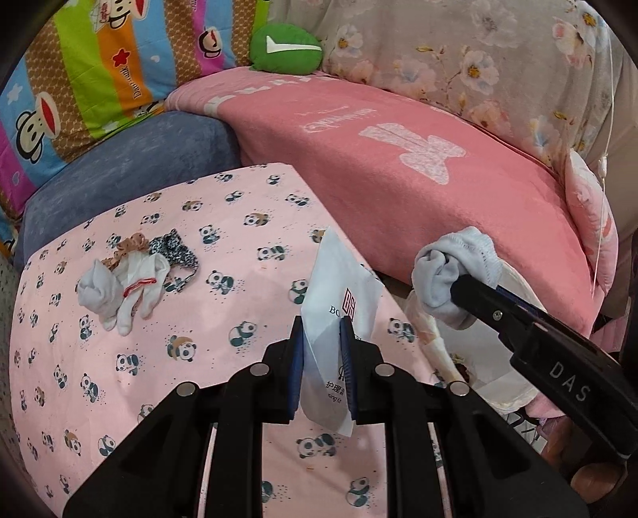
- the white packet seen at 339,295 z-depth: 13 cm
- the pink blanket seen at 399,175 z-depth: 40 cm
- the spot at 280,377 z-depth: 8 cm
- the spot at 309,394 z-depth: 11 cm
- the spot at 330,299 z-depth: 12 cm
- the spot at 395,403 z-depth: 6 cm
